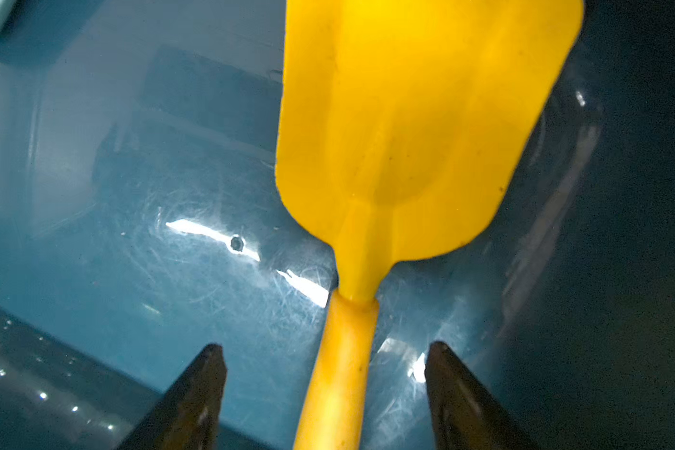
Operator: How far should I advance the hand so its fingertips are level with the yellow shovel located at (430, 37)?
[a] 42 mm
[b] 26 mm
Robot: [b] 26 mm
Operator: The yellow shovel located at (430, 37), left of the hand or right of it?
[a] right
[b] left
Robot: [a] right
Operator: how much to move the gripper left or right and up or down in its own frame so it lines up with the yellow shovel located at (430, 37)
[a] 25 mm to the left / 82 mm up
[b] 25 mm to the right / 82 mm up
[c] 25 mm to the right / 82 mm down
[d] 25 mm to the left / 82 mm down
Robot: [b] 25 mm to the right / 82 mm up
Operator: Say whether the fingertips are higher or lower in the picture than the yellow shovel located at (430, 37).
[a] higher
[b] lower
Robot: [b] lower
